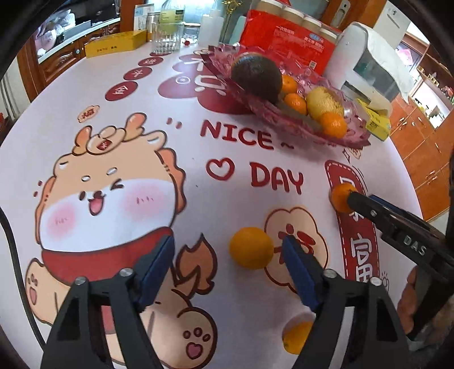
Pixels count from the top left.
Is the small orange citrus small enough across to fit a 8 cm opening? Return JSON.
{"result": true}
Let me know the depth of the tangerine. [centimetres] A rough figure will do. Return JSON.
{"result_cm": 17}
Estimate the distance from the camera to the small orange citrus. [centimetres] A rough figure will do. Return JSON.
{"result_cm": 12}
